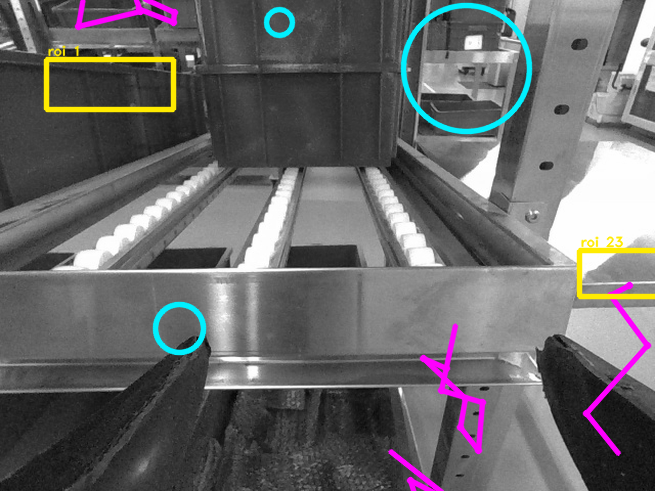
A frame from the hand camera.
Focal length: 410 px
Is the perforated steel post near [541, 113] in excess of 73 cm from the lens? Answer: no
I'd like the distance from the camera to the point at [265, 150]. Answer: ~71.8 cm
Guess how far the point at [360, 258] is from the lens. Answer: ~125.0 cm
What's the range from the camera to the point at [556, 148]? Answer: ~35.5 cm
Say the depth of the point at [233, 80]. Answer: ~66.7 cm
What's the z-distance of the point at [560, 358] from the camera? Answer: ~9.2 cm
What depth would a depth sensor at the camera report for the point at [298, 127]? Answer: ~69.9 cm
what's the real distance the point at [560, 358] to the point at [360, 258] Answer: ~115.9 cm
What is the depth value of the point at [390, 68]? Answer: ~64.7 cm
